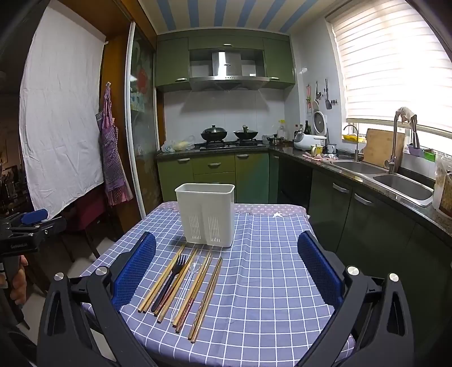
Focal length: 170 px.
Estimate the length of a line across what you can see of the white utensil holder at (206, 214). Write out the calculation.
Physical size ≈ 16.7 cm
Opposite edges: (204, 244), (205, 183)
Apparent size = √((205 - 204)² + (244 - 183)²) = 61 px
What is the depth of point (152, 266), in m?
0.373
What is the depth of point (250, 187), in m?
2.040
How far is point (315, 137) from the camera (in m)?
1.478
